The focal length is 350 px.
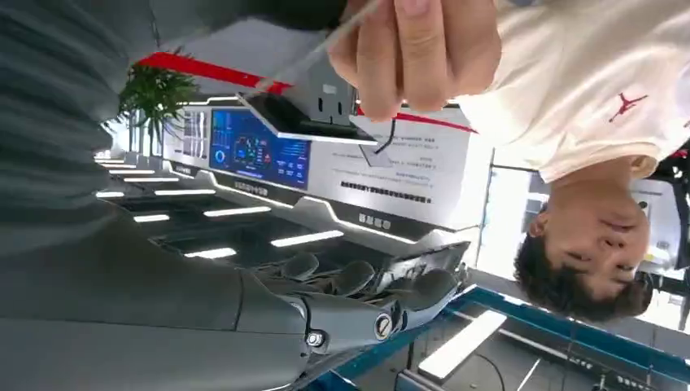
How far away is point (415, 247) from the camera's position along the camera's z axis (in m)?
4.156

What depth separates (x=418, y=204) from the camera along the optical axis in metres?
4.191
